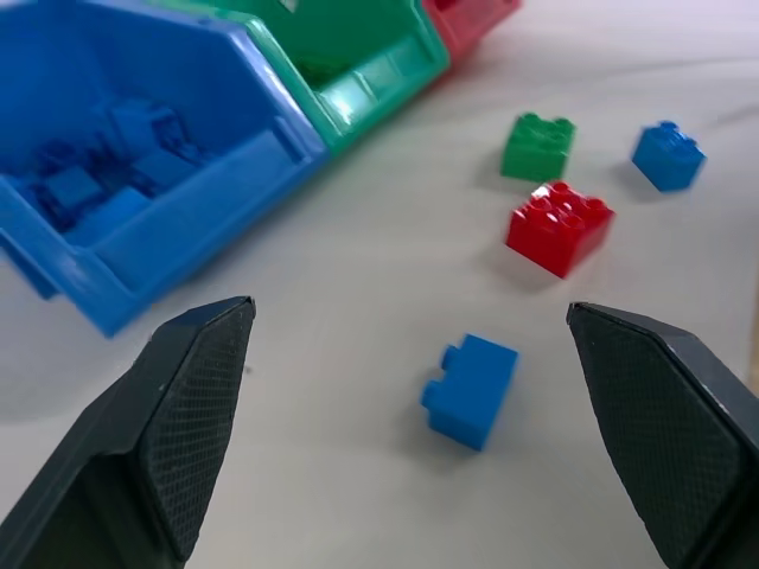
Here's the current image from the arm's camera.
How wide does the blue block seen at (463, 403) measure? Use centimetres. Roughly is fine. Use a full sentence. The true width of the blue block seen at (463, 403) is 2 centimetres.
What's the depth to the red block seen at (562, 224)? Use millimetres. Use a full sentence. From the lens, the red block seen at (562, 224) is about 198 millimetres away.
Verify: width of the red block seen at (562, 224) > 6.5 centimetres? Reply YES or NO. NO
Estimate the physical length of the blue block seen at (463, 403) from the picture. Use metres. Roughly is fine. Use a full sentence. The real-world length of the blue block seen at (463, 403) comes to approximately 0.03 metres.
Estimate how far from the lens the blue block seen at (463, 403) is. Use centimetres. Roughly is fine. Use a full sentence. From the lens, the blue block seen at (463, 403) is about 15 centimetres away.
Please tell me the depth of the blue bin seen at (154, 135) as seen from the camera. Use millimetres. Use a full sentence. The distance between the lens and the blue bin seen at (154, 135) is 256 millimetres.
